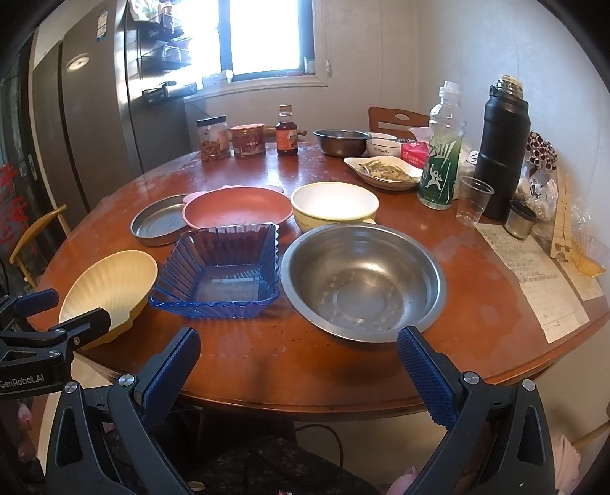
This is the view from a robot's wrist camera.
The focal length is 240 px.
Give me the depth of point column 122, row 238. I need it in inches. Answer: From the lens, point column 122, row 238 is about 12.9in away.
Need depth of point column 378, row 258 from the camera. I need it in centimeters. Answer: From the viewpoint of this photo, point column 378, row 258 is 23.8cm away.
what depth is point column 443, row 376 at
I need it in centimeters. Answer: The estimated depth of point column 443, row 376 from the camera is 6.5cm.
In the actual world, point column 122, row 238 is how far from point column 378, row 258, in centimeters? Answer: The 3D distance between point column 122, row 238 and point column 378, row 258 comes to 41.1cm.
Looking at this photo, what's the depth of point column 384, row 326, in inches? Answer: The depth of point column 384, row 326 is 7.6in.
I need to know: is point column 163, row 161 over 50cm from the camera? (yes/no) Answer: yes
